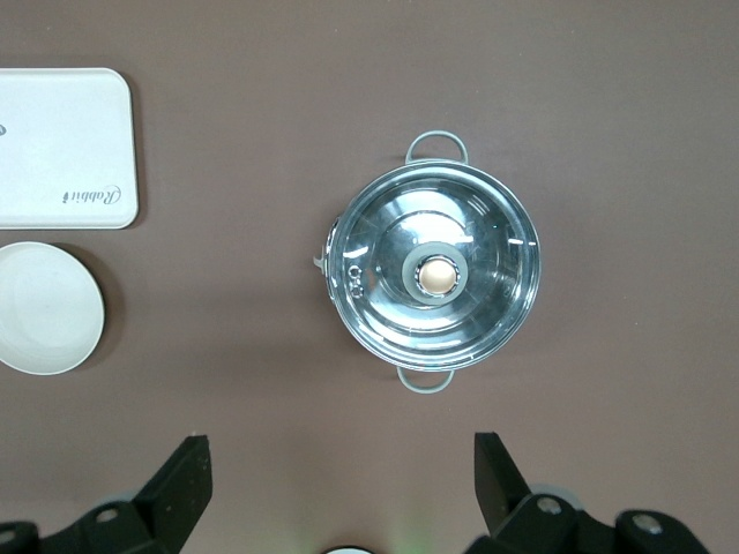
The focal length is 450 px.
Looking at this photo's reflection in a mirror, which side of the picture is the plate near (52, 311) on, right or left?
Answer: right
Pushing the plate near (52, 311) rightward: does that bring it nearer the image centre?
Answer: yes
